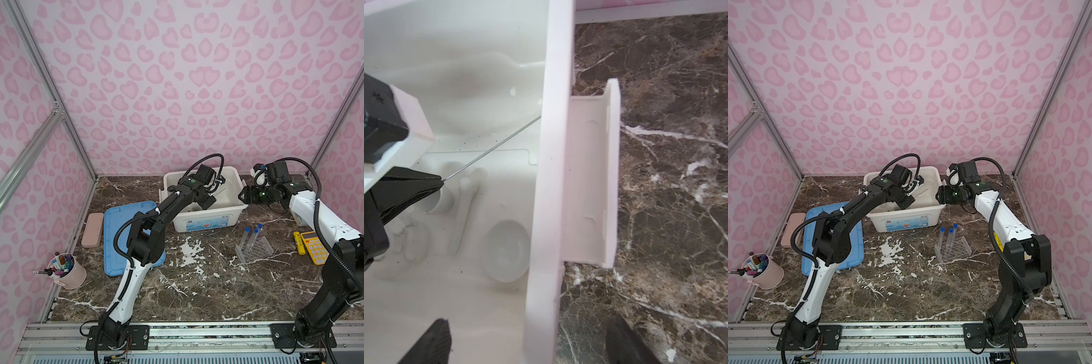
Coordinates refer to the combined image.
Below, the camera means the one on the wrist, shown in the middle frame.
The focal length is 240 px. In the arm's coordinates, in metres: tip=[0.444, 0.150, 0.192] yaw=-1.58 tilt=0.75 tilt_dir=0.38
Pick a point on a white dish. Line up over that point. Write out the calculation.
White dish: pixel (506, 249)
Where the gripper would land: (528, 327)
Error right in the image ≈ -0.073 m
Error up in the image ≈ 0.032 m
Image right, in the arm's axes = (cos(yaw), sin(yaw)) = (cos(-1.58), sin(-1.58)) = (-0.009, -1.000)
Image up, in the arm's axes = (-sin(yaw), cos(yaw)) = (1.000, -0.009)
Move = error right × image right + error up × image up = -0.073 × (-0.009, -1.000) + 0.032 × (1.000, -0.009) = (0.033, 0.073) m
New position = tip + move = (0.444, 0.150) + (0.033, 0.073) = (0.477, 0.223) m
Length of the move = √(0.033² + 0.073²) = 0.080 m
Lined up to begin with (within 0.02 m)? 0.080 ≥ 0.02, so no
